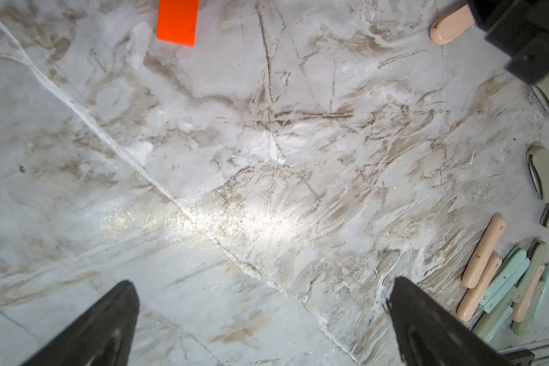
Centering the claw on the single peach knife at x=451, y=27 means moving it 17.3 cm right and 7.2 cm up.
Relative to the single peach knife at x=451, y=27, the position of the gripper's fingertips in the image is lower.
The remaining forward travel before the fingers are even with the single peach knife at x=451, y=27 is 19.4 cm.
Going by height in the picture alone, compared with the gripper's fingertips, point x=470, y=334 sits lower.
